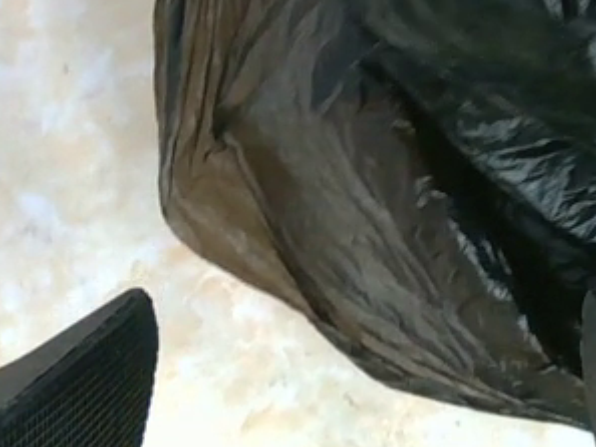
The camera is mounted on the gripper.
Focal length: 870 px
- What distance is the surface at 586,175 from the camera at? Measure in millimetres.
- About 164 millimetres
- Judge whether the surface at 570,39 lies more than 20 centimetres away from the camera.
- No
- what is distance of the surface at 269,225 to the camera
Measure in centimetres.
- About 30.2 centimetres
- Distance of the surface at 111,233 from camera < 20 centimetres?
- No
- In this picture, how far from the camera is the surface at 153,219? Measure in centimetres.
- About 42.6 centimetres
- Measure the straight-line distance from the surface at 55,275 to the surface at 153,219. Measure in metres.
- About 0.052 metres
